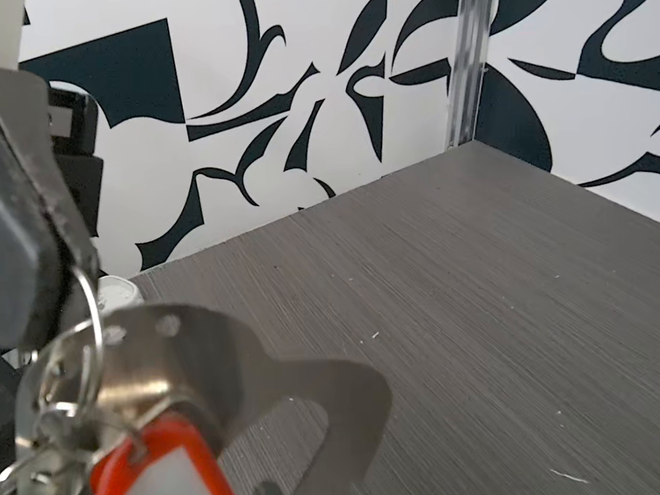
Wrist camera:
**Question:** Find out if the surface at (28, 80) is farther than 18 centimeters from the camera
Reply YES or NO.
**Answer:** NO

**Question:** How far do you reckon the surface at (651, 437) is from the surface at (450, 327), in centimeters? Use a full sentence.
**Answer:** From the surface at (651, 437) to the surface at (450, 327) it is 16.4 centimeters.

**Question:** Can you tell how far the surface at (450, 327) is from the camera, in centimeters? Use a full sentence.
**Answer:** The distance from the camera to the surface at (450, 327) is 57.6 centimeters.

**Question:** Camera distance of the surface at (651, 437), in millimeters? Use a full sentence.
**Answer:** The estimated depth of the surface at (651, 437) from the camera is 491 millimeters.

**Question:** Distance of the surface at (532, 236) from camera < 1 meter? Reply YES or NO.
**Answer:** YES

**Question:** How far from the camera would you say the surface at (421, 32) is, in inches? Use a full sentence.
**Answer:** The estimated depth of the surface at (421, 32) from the camera is 32.0 inches.

